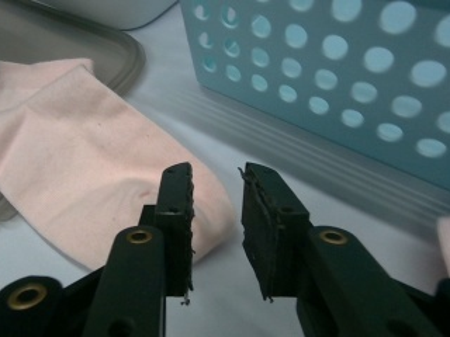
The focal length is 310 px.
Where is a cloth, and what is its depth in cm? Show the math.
Location: (72, 153)
Edge pixels: (41, 234), (142, 115)
Span in the image = sqrt((142 - 41)^2 + (234 - 115)^2) = 156 px
Actual span: about 7.7 cm
Depth = focal length * actual span / span in the image = 310 * 7.7 / 156 = 15.3 cm
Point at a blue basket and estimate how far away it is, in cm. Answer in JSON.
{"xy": [366, 69], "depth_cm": 10.8}
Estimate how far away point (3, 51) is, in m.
0.234
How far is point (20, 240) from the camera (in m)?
0.145
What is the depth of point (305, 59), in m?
0.121
